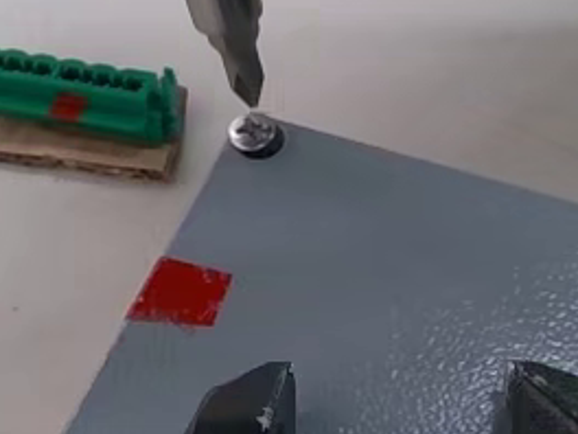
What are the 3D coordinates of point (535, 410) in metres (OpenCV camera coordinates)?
(0.027, 0.021, 0.092)

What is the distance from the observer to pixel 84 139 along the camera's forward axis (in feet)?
0.662

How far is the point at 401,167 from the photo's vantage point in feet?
0.406

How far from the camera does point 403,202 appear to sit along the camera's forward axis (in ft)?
0.395

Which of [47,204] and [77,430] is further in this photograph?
[47,204]

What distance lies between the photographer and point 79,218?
195mm

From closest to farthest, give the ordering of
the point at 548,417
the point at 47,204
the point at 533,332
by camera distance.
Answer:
the point at 548,417 → the point at 533,332 → the point at 47,204

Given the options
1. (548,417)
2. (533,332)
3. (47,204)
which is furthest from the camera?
(47,204)

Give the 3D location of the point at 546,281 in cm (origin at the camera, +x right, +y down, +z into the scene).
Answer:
(3.4, 0.9, 11.3)

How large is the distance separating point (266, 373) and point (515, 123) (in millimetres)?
137

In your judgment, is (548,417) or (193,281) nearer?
(548,417)

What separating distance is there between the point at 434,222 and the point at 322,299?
0.019 meters

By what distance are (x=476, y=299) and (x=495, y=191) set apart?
0.058 ft

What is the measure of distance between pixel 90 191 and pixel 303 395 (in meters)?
0.109

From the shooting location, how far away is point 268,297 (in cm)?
11.3

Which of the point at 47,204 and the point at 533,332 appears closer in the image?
the point at 533,332

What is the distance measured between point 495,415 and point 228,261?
40 millimetres

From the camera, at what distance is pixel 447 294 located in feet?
0.367

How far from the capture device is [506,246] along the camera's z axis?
0.381 ft

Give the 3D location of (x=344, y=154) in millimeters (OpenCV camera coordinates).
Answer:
(8, -9, 125)

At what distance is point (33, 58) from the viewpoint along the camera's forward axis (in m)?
0.200

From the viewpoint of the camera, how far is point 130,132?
0.195m
